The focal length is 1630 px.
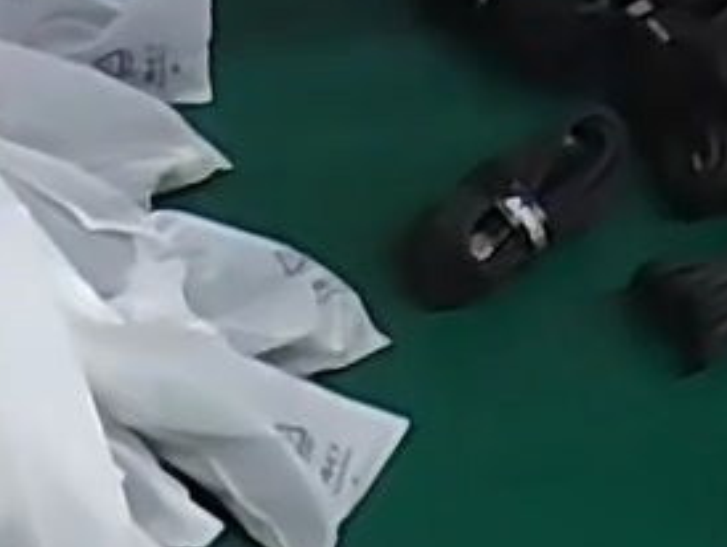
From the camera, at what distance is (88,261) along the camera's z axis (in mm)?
480

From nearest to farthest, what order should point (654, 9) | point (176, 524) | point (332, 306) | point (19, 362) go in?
point (19, 362) < point (176, 524) < point (332, 306) < point (654, 9)

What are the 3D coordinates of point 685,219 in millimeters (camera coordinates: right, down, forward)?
(105, -18, 549)

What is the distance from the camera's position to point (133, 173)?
1.741ft

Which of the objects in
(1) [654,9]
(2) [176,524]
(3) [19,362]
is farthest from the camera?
(1) [654,9]

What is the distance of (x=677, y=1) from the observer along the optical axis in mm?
581

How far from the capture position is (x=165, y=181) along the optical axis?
53.6cm

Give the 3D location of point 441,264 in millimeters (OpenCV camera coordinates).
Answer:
(24, -3, 507)

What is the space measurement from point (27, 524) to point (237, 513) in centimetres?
10.4

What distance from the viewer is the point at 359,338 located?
512 millimetres

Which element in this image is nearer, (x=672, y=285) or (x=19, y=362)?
(x=19, y=362)

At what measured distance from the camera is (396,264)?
52.5cm

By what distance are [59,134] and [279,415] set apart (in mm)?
130

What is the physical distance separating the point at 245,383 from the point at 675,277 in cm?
14.2

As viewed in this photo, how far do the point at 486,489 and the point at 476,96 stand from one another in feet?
0.508

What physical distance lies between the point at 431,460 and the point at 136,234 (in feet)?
0.374

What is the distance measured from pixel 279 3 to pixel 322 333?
17.9 cm

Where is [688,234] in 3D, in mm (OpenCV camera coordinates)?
(106, -12, 548)

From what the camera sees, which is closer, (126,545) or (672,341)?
(126,545)

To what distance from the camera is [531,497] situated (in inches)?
19.63

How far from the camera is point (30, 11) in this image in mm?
559

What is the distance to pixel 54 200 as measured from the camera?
0.476 m
